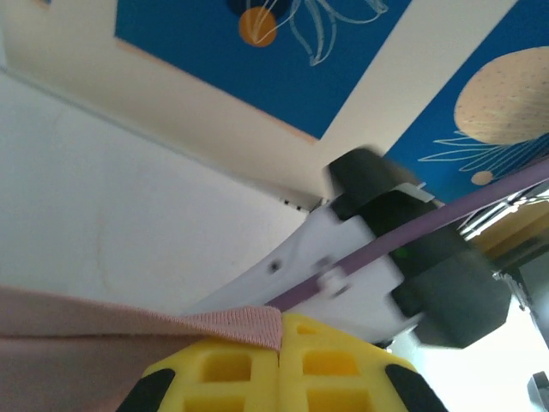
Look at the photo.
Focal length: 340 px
**Question:** Measure point column 354, row 293 to point column 107, row 41, straight line. (Unit: centimeters) No need to be exact. Format: JSON
**Answer:** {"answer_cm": 66}

**Question:** Now determine: point column 107, row 41 or point column 354, row 293, which is farther from the camera? Format: JSON
**Answer:** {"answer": "point column 107, row 41"}

**Question:** How do point column 286, row 251 and point column 332, row 152 compare, which is closer to the camera? Format: JSON
**Answer:** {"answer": "point column 286, row 251"}

**Question:** Estimate the distance between the camera and point column 57, row 124. (Unit: centimeters) No need to be exact. Format: JSON
**Answer:** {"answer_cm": 58}

**Question:** Need depth of point column 255, row 384 from the camera. (Unit: centimeters) No need to be exact. Format: JSON
**Answer:** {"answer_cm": 6}

**Question:** What's the camera depth reading for point column 533, row 174? (Unit: centimeters) No need to be exact. Format: JSON
**Answer:** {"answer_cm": 13}

**Question:** Calculate the distance from point column 255, row 384 to point column 332, row 152. (Unit: centimeters) No need to be exact. Format: JSON
**Answer:** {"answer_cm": 64}

**Question:** How far are point column 286, row 251 and point column 533, row 174 from each other? (Unit: centimeters) No need to be exact. Format: JSON
**Answer:** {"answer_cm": 10}

